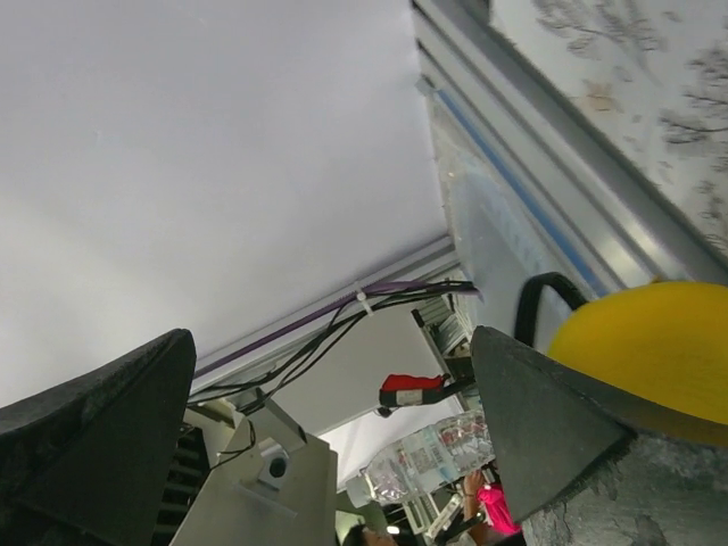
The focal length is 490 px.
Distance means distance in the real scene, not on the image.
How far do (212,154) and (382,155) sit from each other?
13.7 cm

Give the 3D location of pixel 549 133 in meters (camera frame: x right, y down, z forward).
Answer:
(0.078, -0.059, 0.213)

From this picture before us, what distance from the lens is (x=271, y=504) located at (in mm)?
656

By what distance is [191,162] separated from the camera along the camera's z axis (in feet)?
1.077

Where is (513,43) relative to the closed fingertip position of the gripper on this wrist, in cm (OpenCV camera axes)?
(7.1, -11.4, 5.7)

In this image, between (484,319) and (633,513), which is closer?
(633,513)

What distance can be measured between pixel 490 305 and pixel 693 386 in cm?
35.5

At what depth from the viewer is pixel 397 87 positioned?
0.348 m

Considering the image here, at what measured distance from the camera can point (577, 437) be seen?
0.088 meters

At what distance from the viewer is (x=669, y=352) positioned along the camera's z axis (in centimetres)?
13.4

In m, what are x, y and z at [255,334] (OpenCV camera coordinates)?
(-0.118, 0.067, 0.526)

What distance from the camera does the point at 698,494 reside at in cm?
5.9

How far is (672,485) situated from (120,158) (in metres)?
0.325

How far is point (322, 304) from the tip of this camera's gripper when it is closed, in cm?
37.6

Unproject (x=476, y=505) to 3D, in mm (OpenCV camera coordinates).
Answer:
(484, 1012, 2148)

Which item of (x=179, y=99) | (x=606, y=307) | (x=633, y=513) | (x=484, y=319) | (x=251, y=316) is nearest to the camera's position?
(x=633, y=513)

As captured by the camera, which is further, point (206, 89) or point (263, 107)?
point (263, 107)

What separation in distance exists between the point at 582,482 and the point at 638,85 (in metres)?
0.120

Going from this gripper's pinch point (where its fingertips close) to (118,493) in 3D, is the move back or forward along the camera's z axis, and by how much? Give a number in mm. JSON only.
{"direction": "back", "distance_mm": 53}

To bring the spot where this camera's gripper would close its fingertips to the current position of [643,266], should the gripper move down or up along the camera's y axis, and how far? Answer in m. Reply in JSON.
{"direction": "up", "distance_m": 0.022}

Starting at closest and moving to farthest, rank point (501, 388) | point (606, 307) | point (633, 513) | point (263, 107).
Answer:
1. point (633, 513)
2. point (501, 388)
3. point (606, 307)
4. point (263, 107)

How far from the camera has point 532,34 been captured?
0.190 m

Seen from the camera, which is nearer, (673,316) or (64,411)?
(64,411)

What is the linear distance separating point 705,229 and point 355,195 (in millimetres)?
298

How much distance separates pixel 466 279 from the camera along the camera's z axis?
1.744ft

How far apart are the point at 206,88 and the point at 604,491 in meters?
0.288

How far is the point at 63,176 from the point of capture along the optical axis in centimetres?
29.7
